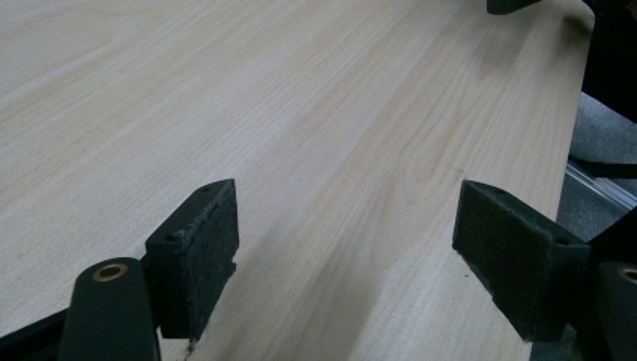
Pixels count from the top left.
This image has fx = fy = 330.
the point at (483, 116) camera depth - 19.3 cm
the point at (155, 178) z distance from camera - 12.7 cm
line length the point at (155, 178) to the point at (5, 194) - 4.7 cm
less depth (the point at (359, 91) vs the point at (242, 227)) - the point at (242, 227)
less depth (the point at (597, 140) vs the point at (5, 194)) - the point at (5, 194)
measured depth of the point at (361, 54) - 19.4 cm
